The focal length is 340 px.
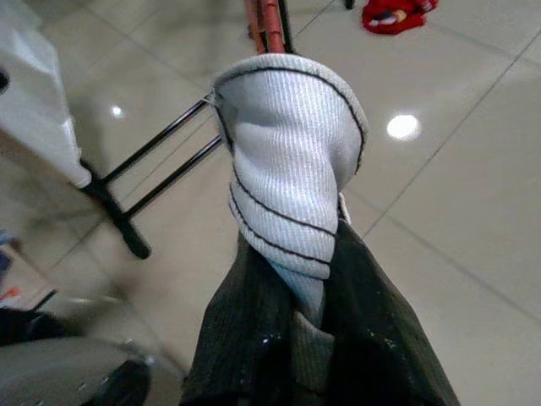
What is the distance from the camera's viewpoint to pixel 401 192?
814 millimetres

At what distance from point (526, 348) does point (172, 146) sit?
0.959 meters

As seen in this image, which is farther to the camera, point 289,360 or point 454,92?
point 454,92

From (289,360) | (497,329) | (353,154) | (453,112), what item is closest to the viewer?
(289,360)

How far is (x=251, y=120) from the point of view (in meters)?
0.075

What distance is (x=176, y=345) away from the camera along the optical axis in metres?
0.794

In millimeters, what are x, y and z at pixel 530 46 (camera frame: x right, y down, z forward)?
(675, -400, 883)

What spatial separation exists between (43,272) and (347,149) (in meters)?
1.117

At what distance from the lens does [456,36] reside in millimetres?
939

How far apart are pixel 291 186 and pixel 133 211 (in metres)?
0.946

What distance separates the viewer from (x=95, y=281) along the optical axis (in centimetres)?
90.0

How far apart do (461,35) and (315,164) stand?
3.657 feet

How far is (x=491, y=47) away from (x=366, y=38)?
0.329 m

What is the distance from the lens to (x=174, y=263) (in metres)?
0.863

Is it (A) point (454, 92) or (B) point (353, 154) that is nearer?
(B) point (353, 154)

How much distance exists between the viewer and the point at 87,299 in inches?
34.87

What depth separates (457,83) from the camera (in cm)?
88.8

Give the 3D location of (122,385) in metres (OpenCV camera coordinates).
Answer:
(-0.198, 0.248, 0.459)

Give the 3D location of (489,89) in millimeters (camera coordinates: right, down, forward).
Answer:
(557, -283, 864)

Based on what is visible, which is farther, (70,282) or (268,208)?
(70,282)

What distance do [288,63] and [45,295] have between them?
105.5 centimetres

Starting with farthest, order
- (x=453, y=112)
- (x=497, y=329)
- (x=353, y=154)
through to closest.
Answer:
(x=453, y=112) > (x=497, y=329) > (x=353, y=154)

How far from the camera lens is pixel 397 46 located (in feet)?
3.179
